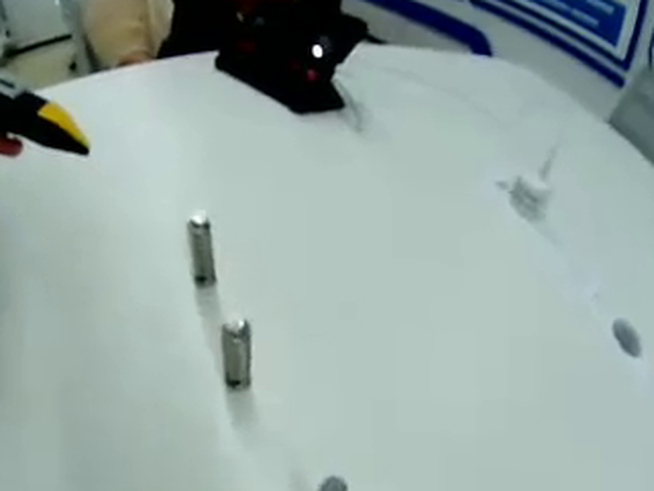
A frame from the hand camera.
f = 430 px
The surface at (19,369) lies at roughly 22cm from the camera.
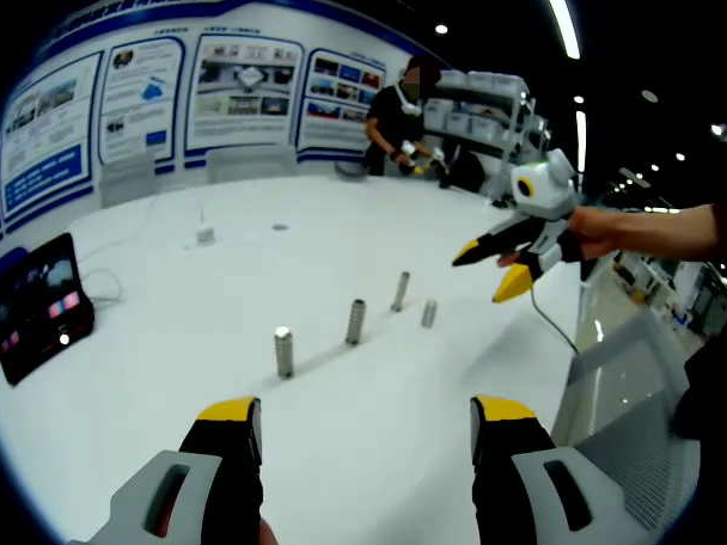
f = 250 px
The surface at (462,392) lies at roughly 23cm from the camera.
